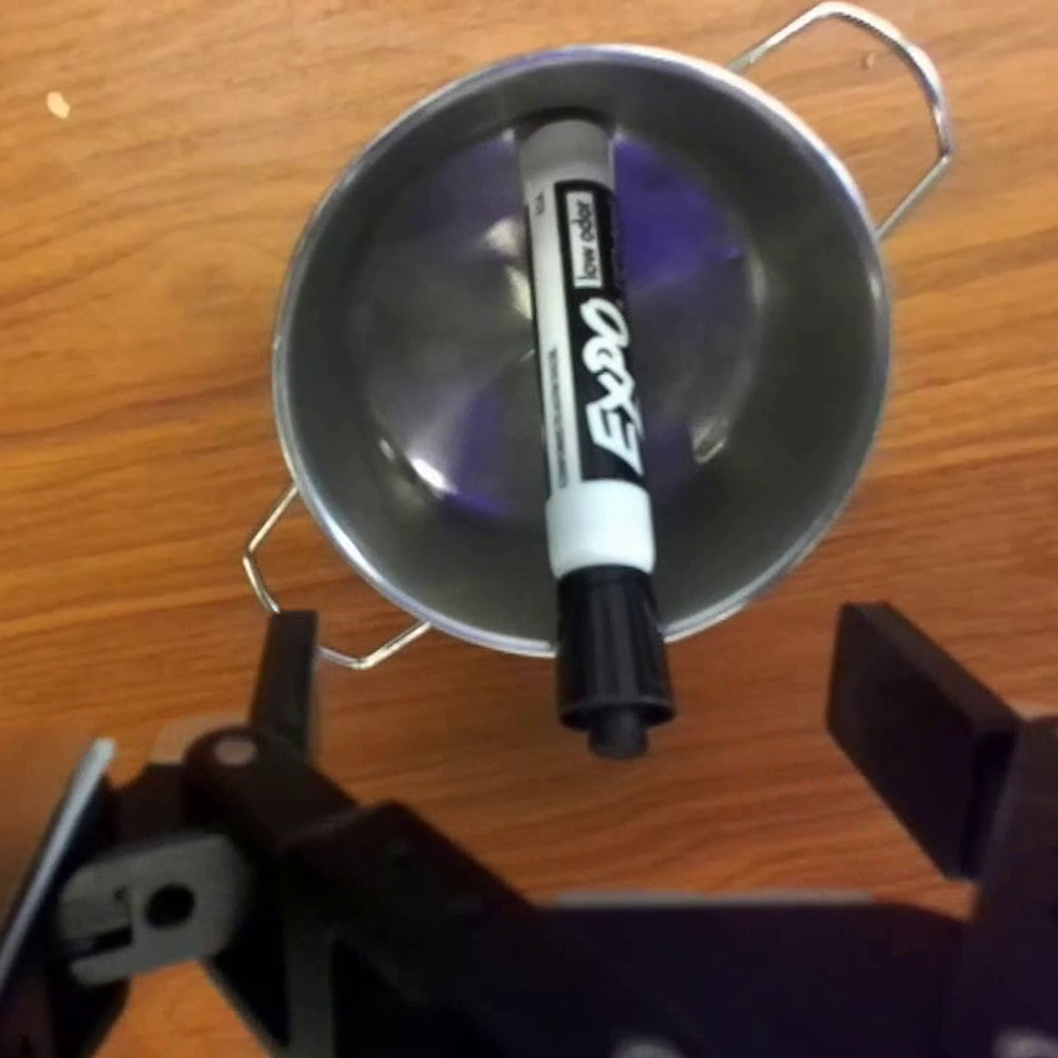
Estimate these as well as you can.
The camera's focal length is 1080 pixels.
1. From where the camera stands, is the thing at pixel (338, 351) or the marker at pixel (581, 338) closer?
The marker.
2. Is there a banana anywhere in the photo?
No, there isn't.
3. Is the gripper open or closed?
The gripper is open, with its fingers spread apart.
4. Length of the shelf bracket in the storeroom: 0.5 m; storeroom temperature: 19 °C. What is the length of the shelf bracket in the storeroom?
0.5 m
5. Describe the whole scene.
A shiny metal pot with two wire handles sits on a wood-grain surface, with an Expo marker resting in it and its black cap sticking out over the rim. The dark fingers of a gripper reach in from the bottom of the view.
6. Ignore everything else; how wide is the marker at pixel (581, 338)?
0.015 meters.
